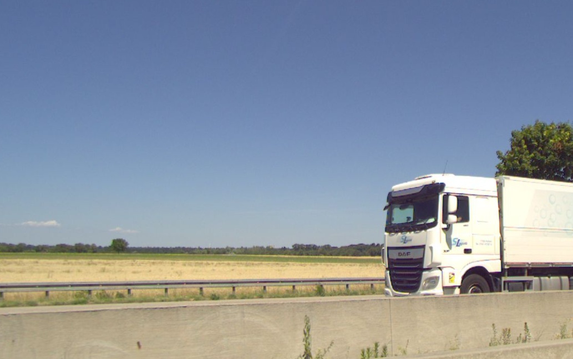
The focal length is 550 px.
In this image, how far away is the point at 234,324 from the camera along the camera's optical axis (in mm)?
4950

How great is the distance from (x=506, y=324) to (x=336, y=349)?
7.21ft

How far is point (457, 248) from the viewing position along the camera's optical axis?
47.2ft

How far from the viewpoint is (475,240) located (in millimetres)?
13783

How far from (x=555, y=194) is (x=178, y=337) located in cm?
1349

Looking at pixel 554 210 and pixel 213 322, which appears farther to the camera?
pixel 554 210

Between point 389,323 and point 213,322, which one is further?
point 389,323

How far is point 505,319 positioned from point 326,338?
2451 mm

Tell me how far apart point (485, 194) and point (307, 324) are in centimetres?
1023

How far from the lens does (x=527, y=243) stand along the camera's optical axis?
14.4m

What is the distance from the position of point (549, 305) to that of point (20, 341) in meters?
5.86

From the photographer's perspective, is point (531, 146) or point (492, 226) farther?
point (531, 146)

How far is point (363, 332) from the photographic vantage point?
17.8 feet

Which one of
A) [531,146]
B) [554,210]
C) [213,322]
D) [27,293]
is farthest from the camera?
[531,146]

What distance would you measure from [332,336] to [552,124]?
33639mm

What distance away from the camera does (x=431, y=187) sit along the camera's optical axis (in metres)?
15.9

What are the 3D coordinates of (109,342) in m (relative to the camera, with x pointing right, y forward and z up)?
(-1.42, 4.52, -1.27)

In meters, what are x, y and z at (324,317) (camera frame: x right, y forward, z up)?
(0.38, 5.32, -1.31)

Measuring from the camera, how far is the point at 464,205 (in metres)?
16.6

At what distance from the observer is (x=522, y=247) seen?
14314 mm

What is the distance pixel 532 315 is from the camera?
642 centimetres

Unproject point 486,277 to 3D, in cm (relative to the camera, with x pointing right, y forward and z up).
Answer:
(526, 1372, -243)

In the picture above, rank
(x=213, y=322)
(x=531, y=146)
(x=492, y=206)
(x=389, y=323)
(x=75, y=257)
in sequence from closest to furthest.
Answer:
1. (x=213, y=322)
2. (x=389, y=323)
3. (x=492, y=206)
4. (x=531, y=146)
5. (x=75, y=257)
